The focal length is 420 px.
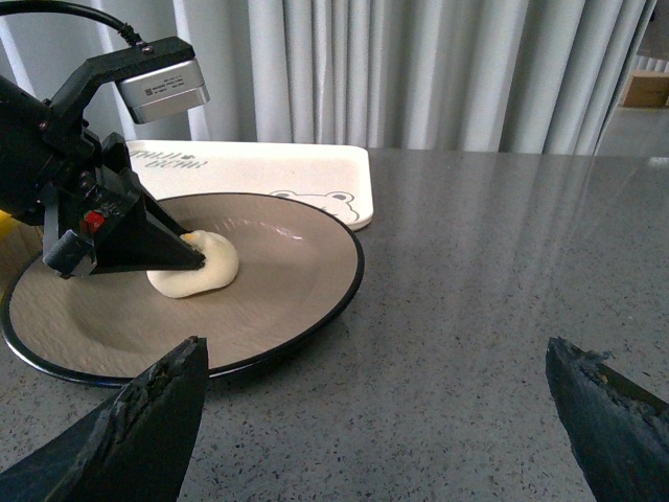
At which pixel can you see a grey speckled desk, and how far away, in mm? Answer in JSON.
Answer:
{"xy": [502, 272], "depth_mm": 372}

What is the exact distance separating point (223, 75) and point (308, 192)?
292 mm

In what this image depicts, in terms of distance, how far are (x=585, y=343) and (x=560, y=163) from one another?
45.1 cm

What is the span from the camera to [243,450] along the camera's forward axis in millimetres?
217

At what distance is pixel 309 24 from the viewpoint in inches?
23.62

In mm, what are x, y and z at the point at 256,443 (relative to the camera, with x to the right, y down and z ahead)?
(-42, 100, 220)

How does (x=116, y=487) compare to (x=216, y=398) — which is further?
(x=216, y=398)

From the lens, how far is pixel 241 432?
0.23m

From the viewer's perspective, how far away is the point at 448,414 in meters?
0.24

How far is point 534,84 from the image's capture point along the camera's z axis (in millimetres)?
646

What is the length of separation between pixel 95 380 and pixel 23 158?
0.377 ft

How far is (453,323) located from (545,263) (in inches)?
5.57

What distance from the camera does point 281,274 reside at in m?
0.32

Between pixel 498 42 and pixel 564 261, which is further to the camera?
pixel 498 42

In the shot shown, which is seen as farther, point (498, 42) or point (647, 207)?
point (498, 42)

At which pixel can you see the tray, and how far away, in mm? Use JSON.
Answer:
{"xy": [283, 168], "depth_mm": 596}

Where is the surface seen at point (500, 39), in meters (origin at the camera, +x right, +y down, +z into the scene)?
(0.244, -0.321, 0.610)

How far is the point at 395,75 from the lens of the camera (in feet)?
2.18

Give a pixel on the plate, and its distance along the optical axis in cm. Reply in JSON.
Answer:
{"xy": [294, 288], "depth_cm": 29.9}

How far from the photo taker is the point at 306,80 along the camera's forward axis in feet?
2.12
